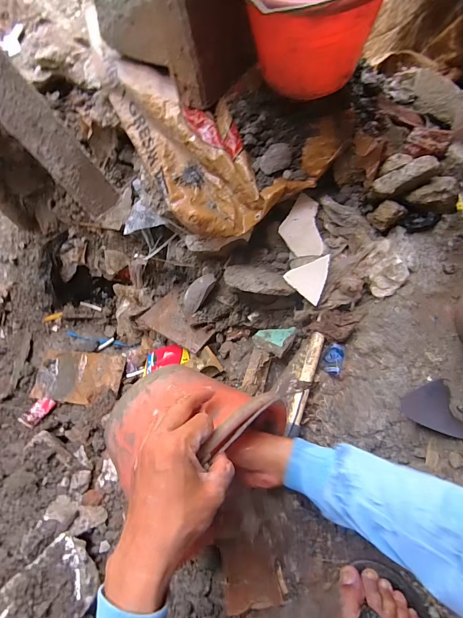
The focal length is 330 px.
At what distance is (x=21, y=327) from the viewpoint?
0.982m

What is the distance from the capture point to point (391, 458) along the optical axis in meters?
0.472

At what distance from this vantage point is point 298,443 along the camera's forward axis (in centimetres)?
39.7

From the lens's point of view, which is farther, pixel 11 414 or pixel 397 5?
pixel 397 5

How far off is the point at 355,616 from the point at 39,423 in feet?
2.409

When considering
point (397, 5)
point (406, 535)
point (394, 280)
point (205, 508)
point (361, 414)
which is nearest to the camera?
point (205, 508)

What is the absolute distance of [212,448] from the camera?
0.329 m

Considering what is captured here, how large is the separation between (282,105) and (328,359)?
45.6 centimetres

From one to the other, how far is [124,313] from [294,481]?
25.28 inches

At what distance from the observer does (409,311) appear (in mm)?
536

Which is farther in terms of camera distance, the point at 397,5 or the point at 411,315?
the point at 397,5

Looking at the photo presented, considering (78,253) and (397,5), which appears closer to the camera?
(78,253)

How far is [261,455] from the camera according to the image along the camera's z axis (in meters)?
0.404

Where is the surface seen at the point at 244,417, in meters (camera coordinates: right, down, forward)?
(0.014, 0.117, 0.358)

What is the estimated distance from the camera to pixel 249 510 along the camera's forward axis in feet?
1.480

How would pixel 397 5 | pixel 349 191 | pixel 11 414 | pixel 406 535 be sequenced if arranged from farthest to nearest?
1. pixel 397 5
2. pixel 11 414
3. pixel 349 191
4. pixel 406 535

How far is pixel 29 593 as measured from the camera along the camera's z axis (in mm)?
485

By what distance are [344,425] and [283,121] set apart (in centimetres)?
52.5

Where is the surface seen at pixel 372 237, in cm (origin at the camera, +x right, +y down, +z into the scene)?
(26.1, -13.2, 61.5)

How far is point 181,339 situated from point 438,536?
0.548 m

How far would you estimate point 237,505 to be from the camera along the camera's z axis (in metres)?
0.450

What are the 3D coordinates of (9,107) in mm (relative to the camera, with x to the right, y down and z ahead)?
(-283, -256, 423)

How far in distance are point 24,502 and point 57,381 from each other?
0.298 metres
